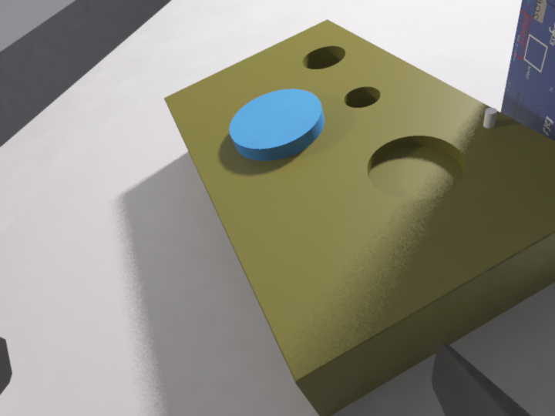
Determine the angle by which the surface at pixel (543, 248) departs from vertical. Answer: 0°
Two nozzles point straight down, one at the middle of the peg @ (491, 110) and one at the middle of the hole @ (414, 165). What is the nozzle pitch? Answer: 3.7 centimeters
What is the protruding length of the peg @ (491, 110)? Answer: 0.7 centimeters
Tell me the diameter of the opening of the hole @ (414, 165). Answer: 3.8 centimeters
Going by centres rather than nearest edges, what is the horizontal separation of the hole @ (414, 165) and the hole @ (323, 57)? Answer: 11.2 centimeters
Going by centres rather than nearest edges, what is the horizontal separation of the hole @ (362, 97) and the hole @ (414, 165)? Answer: 5.8 centimeters
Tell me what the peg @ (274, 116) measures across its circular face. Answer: 4.8 centimeters
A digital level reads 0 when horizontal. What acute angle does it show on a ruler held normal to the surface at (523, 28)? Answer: 0°
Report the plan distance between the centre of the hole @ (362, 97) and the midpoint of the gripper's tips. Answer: 14.7 centimeters
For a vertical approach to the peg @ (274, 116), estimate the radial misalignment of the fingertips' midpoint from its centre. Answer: 12.7 centimeters
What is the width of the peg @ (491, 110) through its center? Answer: 0.4 centimeters
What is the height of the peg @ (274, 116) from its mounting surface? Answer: 0.8 centimeters
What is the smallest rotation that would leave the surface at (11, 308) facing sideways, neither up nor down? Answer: 90°
